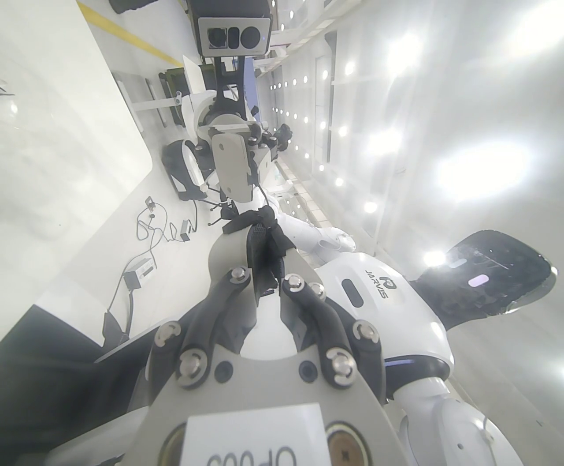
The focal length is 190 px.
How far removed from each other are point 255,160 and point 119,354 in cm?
76.3

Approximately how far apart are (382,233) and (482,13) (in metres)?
3.742

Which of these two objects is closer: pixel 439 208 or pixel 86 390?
pixel 86 390

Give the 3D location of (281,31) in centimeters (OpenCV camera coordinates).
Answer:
(27.8, -550.1, 543.7)

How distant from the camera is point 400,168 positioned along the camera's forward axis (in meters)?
4.131

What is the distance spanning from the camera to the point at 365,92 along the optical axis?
463.3 centimetres

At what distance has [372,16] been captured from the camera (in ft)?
13.596

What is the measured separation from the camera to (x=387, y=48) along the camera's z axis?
3.951 m

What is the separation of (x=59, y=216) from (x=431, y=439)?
26.71 inches

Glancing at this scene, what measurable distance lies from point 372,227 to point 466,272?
5.224 m

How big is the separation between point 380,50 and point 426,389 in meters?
5.883

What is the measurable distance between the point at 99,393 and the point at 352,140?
20.264ft

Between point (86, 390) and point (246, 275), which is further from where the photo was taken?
point (86, 390)

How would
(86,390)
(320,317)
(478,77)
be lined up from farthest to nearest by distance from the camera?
1. (478,77)
2. (86,390)
3. (320,317)

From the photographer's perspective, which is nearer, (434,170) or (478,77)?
(478,77)

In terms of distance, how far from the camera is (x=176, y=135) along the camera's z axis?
277.7 centimetres

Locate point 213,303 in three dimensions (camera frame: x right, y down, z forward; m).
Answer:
(-0.023, 0.029, 0.078)

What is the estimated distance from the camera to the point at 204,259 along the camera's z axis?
2.938 metres

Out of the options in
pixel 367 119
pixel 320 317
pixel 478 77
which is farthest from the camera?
pixel 367 119

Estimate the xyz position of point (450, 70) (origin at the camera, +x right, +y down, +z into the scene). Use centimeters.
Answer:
(280.7, -252.2, 308.6)

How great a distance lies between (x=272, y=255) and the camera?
0.394 feet

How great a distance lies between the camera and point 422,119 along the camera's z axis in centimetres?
357.3

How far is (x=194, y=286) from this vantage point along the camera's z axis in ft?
7.913
